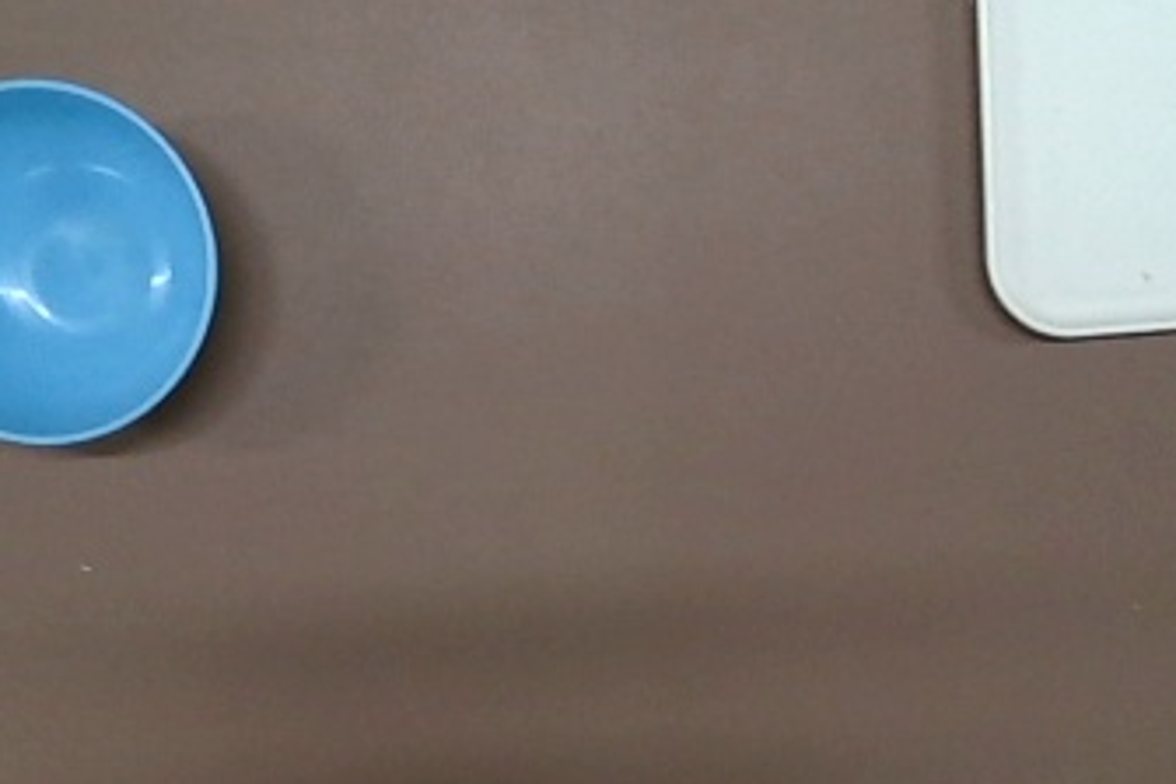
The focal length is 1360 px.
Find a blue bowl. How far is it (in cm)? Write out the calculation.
Position in the image: (36, 232)
Edges: (38, 82), (38, 442)
Size in the image = 442 - 82 = 360 px
Actual size ≈ 13.7 cm
Depth = focal length · actual size / size in the image = 1360 · 13.7 / 360 = 51.8 cm
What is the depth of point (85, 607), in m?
0.57
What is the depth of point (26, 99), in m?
0.50
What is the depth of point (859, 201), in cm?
54.4
